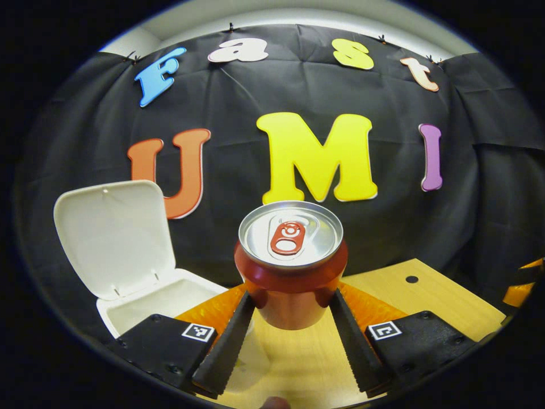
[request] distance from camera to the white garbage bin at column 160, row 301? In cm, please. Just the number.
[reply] 23
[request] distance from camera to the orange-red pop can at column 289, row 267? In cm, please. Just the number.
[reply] 8
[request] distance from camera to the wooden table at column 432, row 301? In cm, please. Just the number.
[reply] 31
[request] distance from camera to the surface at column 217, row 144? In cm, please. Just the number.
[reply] 48
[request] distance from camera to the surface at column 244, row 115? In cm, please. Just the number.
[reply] 47
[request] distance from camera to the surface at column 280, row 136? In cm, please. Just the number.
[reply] 48
